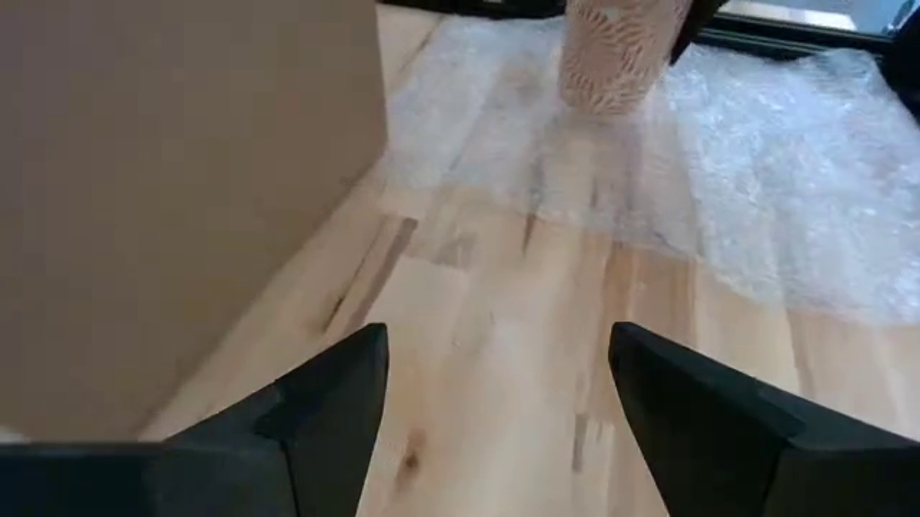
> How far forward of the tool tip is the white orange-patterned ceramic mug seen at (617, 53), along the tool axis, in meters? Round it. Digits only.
0.26
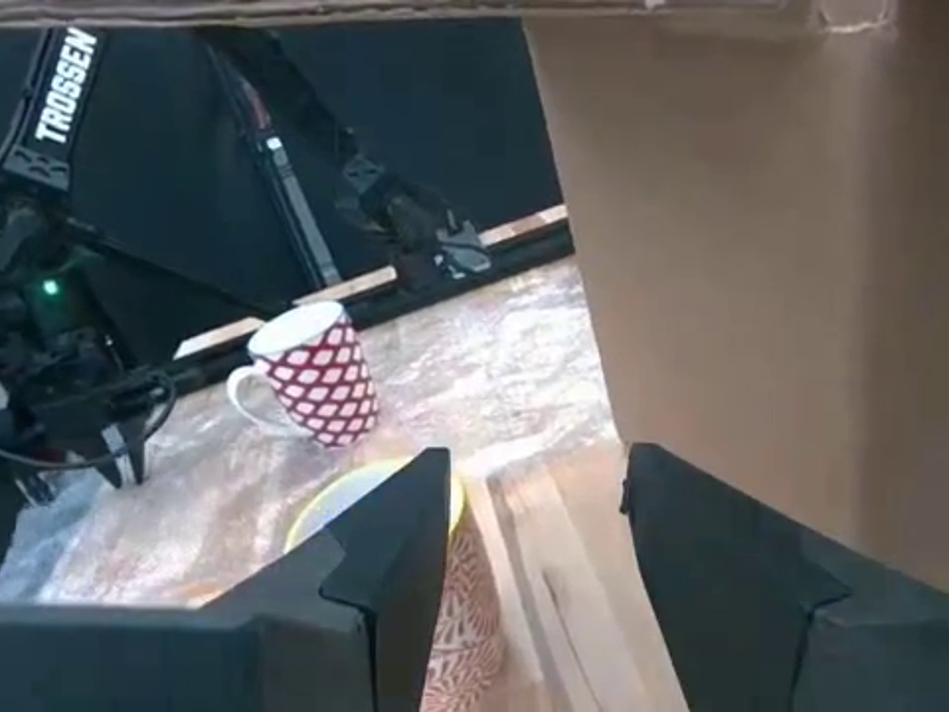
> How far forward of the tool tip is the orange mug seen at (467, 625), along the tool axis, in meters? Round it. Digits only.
0.13
